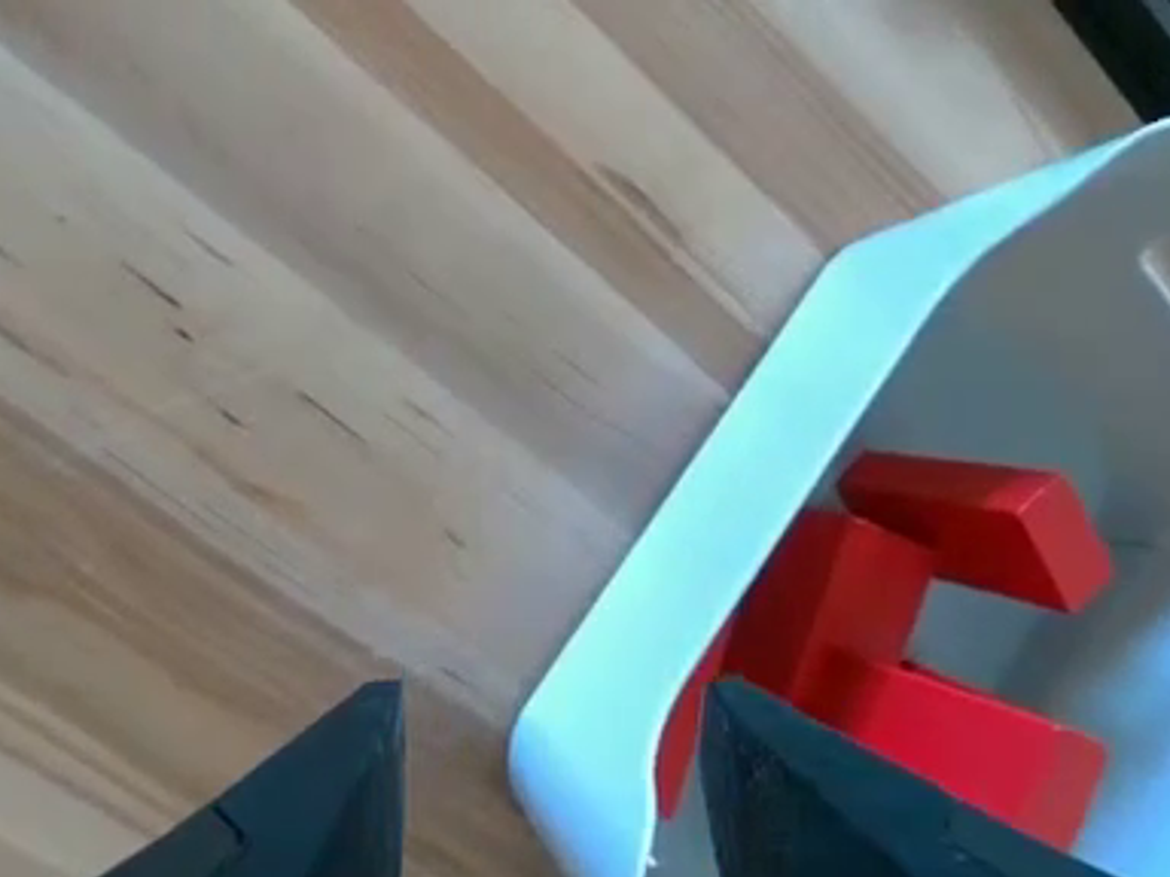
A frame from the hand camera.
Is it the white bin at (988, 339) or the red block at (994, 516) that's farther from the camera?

The white bin is the farther one.

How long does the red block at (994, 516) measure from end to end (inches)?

Somewhere around 2.5 in.

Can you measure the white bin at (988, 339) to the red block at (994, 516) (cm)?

About 7.9 cm apart.

